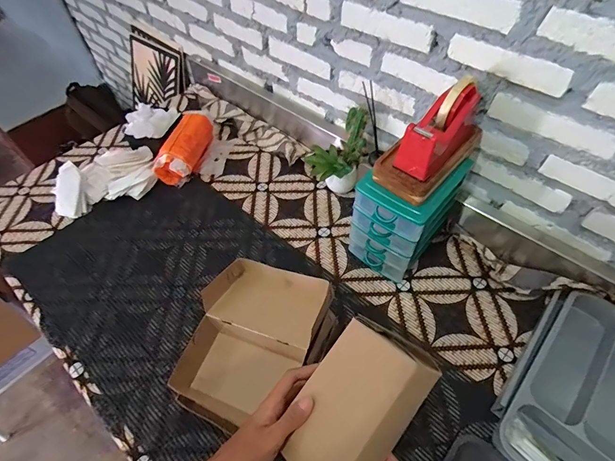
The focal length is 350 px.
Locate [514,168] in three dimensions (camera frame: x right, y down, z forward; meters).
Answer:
(0.376, -0.112, 0.631)

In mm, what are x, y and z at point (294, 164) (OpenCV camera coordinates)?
(-34, -172, 898)

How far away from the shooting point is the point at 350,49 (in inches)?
27.85

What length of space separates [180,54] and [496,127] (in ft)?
3.297

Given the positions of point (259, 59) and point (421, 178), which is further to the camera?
point (259, 59)

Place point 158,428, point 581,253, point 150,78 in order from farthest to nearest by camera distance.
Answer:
point 150,78, point 581,253, point 158,428

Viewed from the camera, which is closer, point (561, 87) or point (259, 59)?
point (561, 87)

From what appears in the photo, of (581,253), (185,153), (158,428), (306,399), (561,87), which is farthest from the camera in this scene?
(185,153)

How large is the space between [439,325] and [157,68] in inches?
47.89

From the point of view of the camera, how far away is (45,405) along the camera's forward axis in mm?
1317

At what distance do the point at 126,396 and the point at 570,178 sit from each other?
2.684 ft

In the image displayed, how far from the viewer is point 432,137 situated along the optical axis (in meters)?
0.495

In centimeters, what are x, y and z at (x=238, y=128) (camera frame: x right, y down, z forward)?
(-19.9, -29.3, 99.4)

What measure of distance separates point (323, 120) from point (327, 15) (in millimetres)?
261

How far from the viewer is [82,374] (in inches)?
23.83

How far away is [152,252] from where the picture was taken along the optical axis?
0.750 metres

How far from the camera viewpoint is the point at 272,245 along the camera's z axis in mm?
769

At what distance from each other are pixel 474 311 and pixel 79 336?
0.752 m

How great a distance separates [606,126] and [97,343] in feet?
2.956

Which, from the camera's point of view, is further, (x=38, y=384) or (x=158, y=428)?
(x=38, y=384)

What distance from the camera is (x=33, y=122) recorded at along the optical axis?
1774mm

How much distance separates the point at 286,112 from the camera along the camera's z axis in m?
0.995

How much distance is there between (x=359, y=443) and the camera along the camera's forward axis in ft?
1.107
